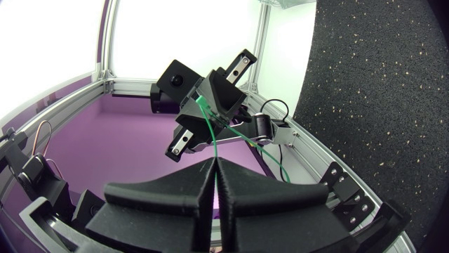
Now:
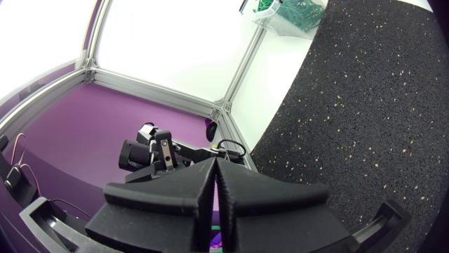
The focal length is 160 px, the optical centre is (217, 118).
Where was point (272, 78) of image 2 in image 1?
[291, 45]
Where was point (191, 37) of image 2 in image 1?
[203, 29]
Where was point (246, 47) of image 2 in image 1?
[256, 28]
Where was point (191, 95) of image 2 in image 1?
hidden
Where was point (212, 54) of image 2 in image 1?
[226, 41]
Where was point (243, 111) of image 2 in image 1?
[271, 85]
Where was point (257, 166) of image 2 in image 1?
[303, 126]
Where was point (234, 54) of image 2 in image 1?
[247, 37]
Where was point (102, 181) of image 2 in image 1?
hidden
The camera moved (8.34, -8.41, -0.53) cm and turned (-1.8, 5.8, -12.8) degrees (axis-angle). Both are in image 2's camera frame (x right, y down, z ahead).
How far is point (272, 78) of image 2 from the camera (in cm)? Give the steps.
In image 1: (291, 45)
Lens distortion: too large to triangulate
Depth by eye ≈ 53.0 cm
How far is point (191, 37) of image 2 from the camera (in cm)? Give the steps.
In image 1: (203, 29)
Lens distortion: too large to triangulate
Depth by eye ≈ 64.9 cm
